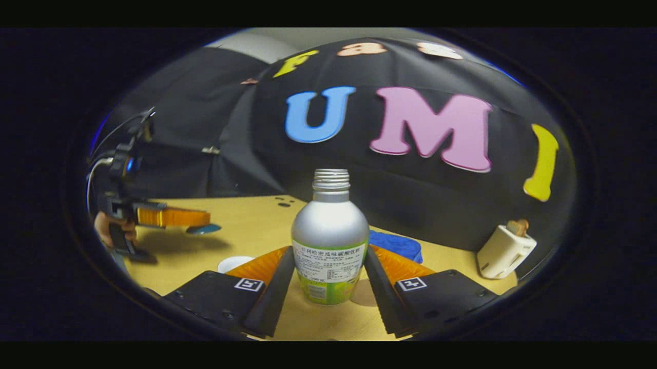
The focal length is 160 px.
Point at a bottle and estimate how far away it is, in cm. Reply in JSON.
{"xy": [329, 226], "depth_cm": 10.2}
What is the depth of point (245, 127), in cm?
59.5
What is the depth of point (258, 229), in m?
0.402
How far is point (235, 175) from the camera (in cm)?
67.1
